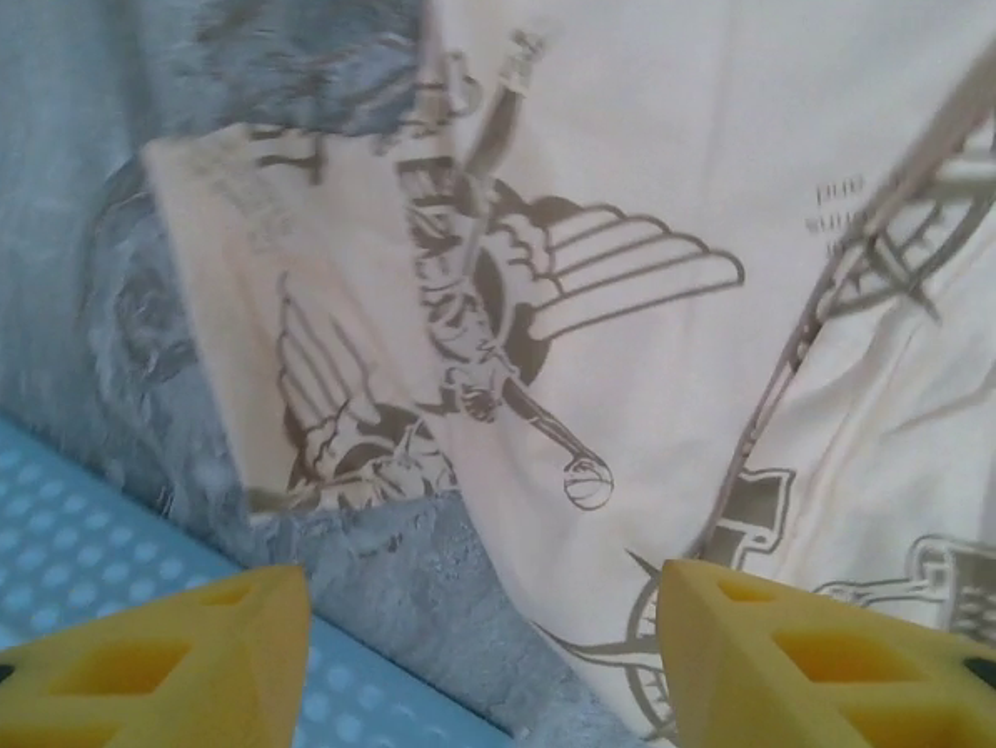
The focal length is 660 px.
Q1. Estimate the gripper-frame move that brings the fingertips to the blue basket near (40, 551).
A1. left by 17.9 cm / down by 11.6 cm / forward by 13.4 cm

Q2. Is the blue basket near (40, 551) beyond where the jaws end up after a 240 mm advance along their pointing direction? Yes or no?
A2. no

